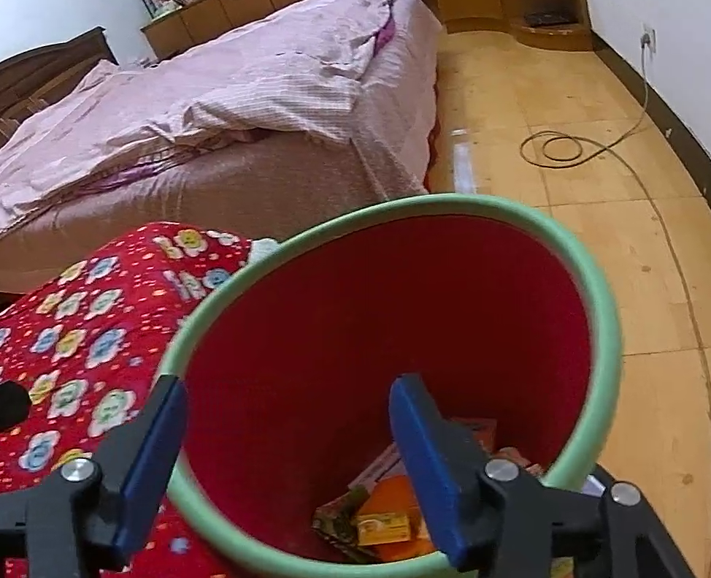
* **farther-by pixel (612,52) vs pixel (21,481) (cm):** 130.0
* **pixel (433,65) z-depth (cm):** 178.0
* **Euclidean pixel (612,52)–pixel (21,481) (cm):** 222.2
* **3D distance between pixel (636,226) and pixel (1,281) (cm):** 215.1
